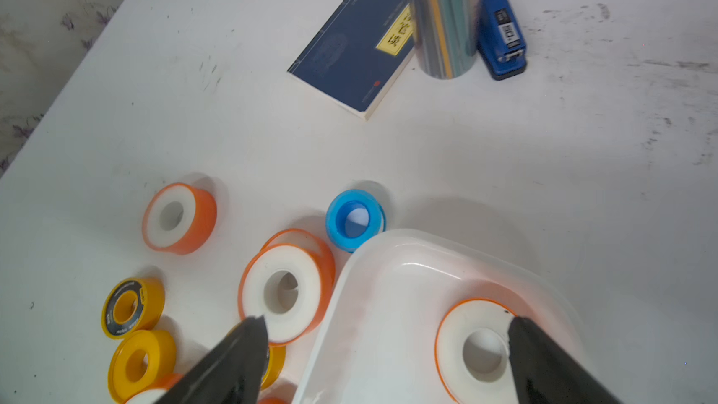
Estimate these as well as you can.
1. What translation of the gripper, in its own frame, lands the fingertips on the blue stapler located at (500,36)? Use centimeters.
Right by 11.5cm / up by 7.5cm / forward by 24.0cm
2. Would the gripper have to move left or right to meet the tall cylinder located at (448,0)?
Right
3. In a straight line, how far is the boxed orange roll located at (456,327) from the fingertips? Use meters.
0.137m
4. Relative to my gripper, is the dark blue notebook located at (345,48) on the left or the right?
Left
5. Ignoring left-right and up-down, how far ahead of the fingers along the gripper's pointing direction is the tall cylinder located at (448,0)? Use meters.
0.203m
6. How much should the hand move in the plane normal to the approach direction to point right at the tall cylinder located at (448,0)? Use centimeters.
Right by 5.3cm / up by 10.2cm
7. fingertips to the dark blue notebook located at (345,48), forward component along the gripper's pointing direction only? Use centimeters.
31.2cm
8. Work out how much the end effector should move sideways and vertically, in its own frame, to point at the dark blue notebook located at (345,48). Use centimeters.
Left by 4.6cm / up by 5.9cm
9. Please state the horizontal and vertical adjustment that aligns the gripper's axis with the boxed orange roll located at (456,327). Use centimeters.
Right by 5.5cm / down by 10.0cm
